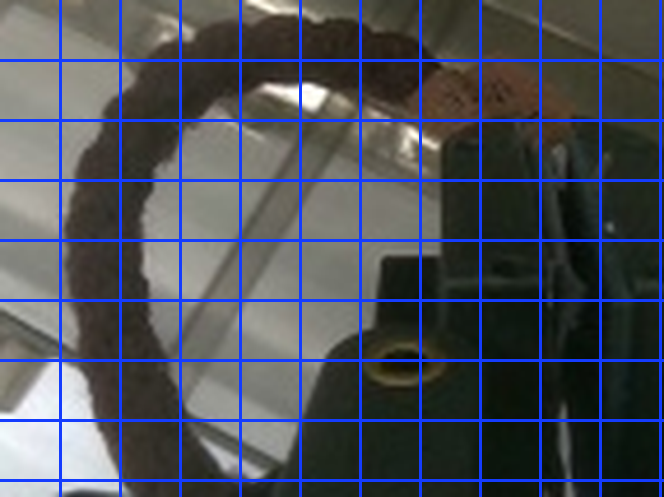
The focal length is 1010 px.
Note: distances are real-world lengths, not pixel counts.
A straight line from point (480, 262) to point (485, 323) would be 5 millimetres long.
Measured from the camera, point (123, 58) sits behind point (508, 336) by 157 millimetres.
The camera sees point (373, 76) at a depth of 111 millimetres.
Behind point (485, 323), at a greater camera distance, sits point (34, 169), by 148 millimetres.
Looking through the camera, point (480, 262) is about 80 millimetres away.
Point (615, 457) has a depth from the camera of 80 millimetres.
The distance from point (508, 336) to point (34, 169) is 169 millimetres.
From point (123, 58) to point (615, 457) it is 181 millimetres.
